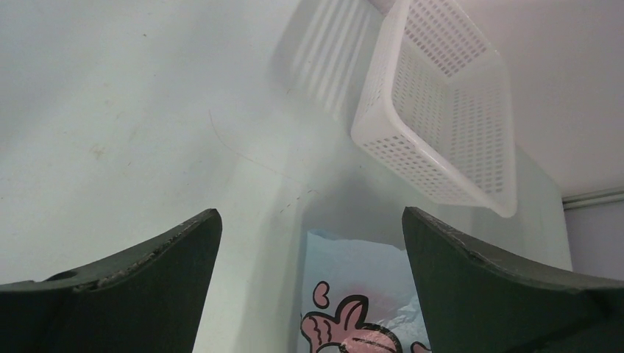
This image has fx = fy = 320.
[request] you're the gripper. is the plastic bag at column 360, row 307 less than 73 millimeters from your fingertips? Reply YES or NO.
[reply] NO
